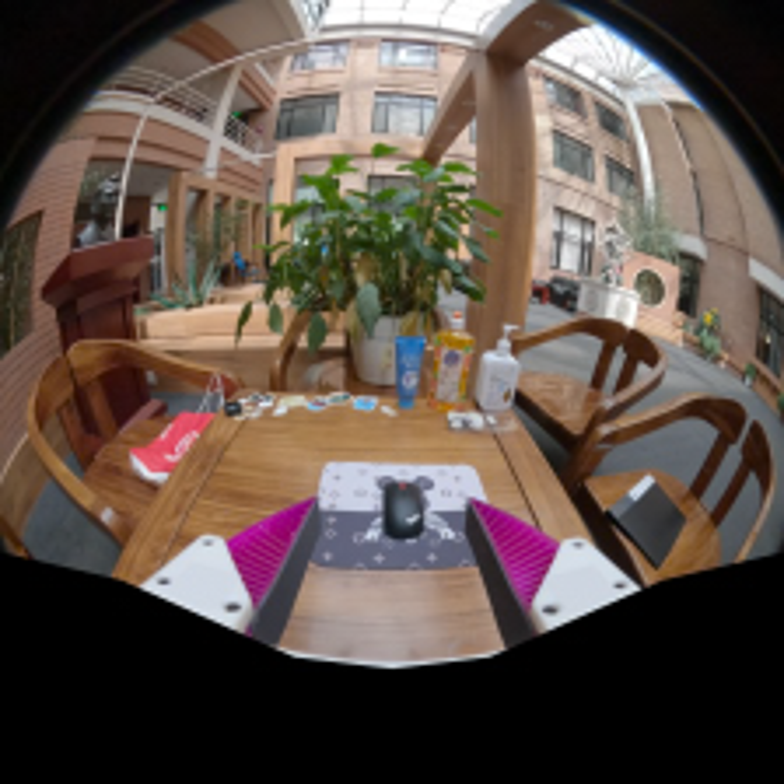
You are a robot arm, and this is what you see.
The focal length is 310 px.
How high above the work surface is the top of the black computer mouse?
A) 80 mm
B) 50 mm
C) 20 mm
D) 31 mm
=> D
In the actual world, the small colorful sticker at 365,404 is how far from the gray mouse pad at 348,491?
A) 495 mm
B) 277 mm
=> B
